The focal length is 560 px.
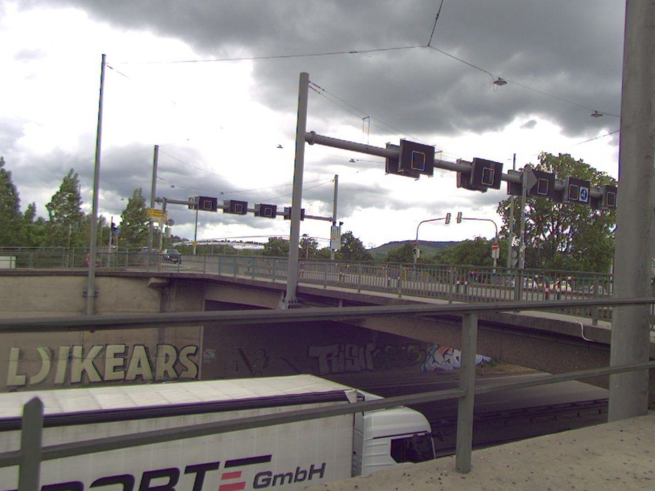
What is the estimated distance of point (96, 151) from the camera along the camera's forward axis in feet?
102

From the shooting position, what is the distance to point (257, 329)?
36.2 m

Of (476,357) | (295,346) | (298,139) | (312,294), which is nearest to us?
(298,139)

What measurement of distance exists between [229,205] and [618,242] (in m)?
50.1

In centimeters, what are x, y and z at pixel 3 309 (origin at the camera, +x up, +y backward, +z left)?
(-324, -2908, 1704)

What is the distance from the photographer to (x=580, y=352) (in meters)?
12.7

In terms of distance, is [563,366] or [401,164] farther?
[401,164]

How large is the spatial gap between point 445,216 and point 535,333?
41.2 metres

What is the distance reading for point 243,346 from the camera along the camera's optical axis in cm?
3563

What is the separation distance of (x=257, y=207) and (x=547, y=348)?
4419 cm

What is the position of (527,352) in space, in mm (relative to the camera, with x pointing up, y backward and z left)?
(-2549, -13824, -4974)

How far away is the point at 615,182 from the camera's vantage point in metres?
5.17

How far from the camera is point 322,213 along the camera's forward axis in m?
59.6

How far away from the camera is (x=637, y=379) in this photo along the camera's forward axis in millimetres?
11502

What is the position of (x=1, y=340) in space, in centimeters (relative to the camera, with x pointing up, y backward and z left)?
(-477, -2897, 1705)

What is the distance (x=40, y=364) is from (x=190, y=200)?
24.4 meters

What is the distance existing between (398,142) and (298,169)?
190 inches

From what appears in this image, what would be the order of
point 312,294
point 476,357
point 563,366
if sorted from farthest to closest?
point 476,357 → point 312,294 → point 563,366

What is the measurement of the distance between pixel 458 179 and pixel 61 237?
29698mm

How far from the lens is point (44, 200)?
41.3 metres

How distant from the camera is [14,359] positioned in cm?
2930

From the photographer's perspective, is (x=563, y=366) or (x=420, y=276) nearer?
(x=563, y=366)

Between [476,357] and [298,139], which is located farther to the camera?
[476,357]
